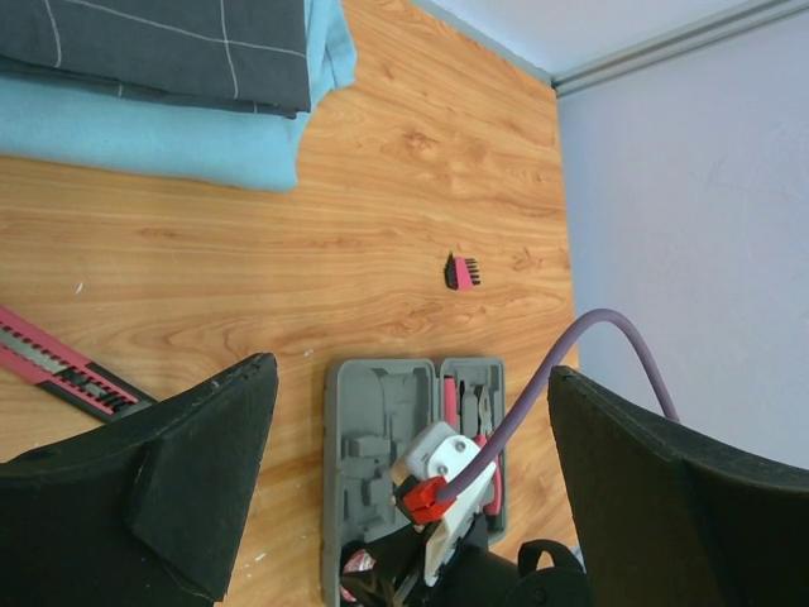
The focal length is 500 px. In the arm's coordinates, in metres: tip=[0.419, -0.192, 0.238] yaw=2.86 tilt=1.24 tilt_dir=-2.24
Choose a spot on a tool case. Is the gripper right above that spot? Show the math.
Tool case: pixel (381, 401)
Where the gripper would land: (135, 379)
Gap right in the image ≈ 0.206 m
Gap up in the image ≈ -0.007 m
Image right, in the arm's axes = (cos(yaw), sin(yaw)) = (cos(2.86), sin(2.86)) = (-0.961, 0.278)
Image up, in the arm's axes = (-sin(yaw), cos(yaw)) = (-0.278, -0.961)
Move = gap right · image right + gap up · image up = 0.206 · (-0.961, 0.278) + (-0.007) · (-0.278, -0.961) = (-0.196, 0.064) m
Goal = tip + move = (0.419, -0.192) + (-0.196, 0.064) = (0.223, -0.128) m
Distance to move = √((-0.196)² + 0.064²) = 0.206 m
Lined up (within 0.02 m)? 0.206 ≥ 0.02, so no
